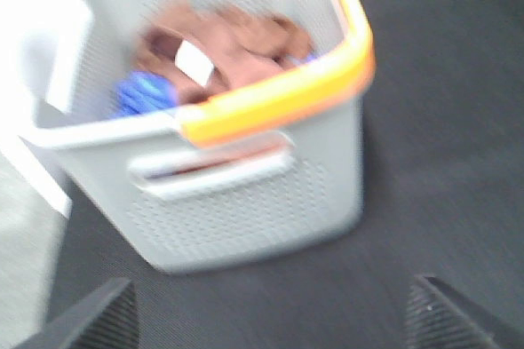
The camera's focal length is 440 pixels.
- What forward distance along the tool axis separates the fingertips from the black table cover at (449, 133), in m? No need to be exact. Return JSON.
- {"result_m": 0.38}
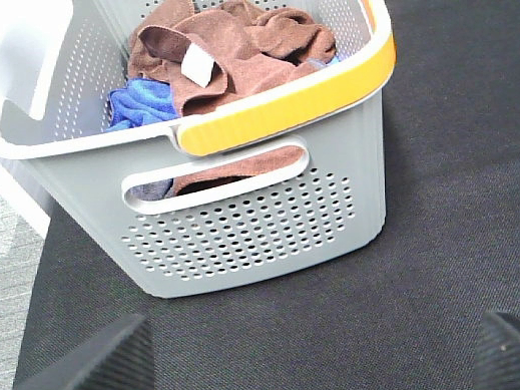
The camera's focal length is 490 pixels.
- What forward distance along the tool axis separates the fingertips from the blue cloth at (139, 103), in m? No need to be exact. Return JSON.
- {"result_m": 0.40}
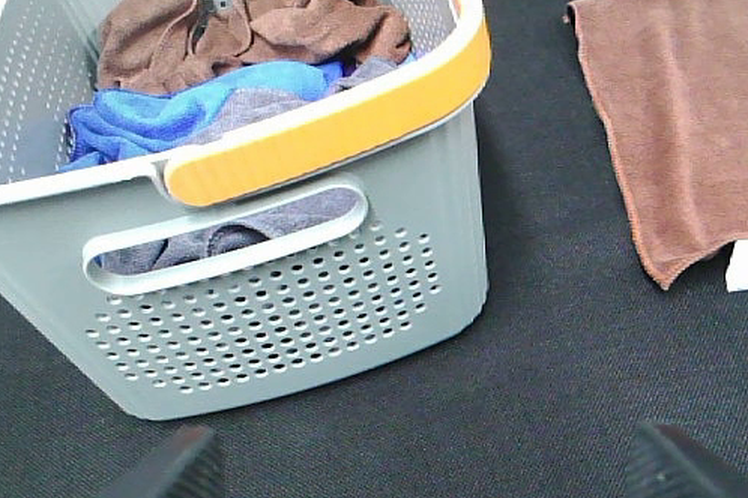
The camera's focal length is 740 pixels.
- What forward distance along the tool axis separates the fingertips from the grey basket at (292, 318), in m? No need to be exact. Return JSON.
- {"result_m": 0.24}
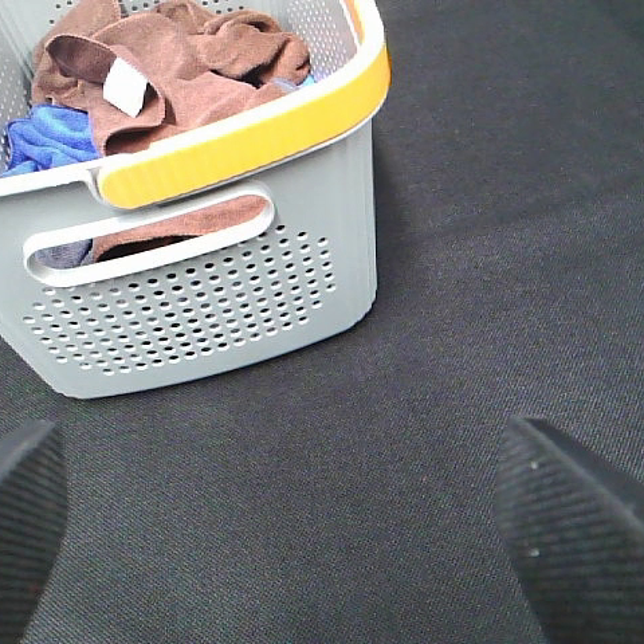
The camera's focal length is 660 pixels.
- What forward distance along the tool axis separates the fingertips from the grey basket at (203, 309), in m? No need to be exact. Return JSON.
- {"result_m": 0.25}
